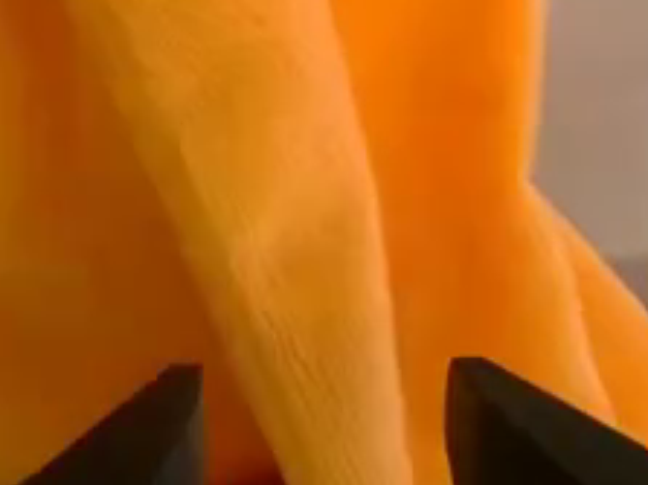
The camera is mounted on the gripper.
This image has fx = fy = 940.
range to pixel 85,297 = 6.5 inches.
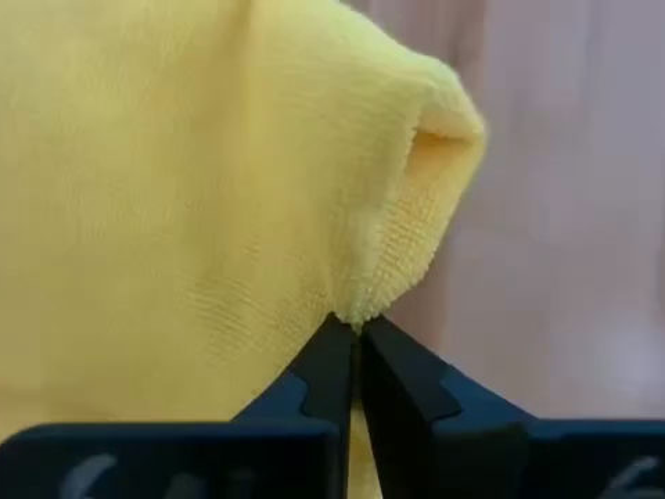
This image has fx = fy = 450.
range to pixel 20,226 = 4.9 inches.
